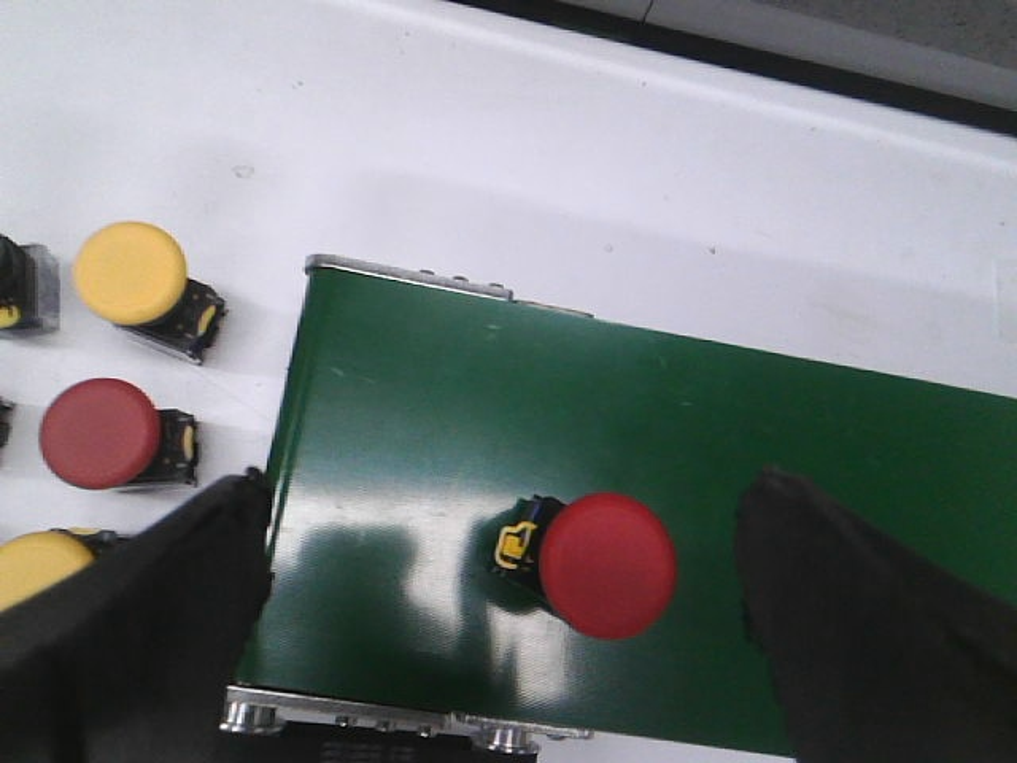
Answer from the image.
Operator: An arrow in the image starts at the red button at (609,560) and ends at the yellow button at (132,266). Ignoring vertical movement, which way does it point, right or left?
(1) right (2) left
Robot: (2) left
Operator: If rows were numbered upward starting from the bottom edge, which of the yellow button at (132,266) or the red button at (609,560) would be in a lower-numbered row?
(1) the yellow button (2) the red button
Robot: (2) the red button
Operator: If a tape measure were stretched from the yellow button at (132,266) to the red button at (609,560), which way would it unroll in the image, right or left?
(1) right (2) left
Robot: (1) right
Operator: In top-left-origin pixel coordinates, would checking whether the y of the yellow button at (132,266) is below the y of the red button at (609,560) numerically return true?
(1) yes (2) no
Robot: (1) yes
